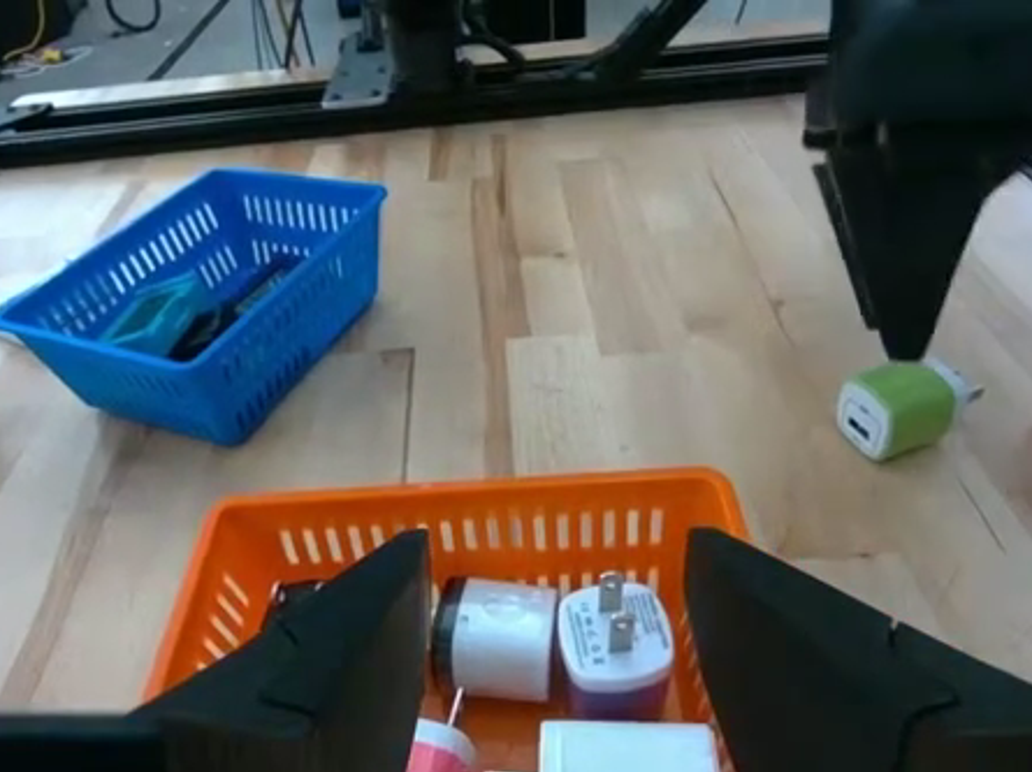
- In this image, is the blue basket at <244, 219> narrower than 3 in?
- No
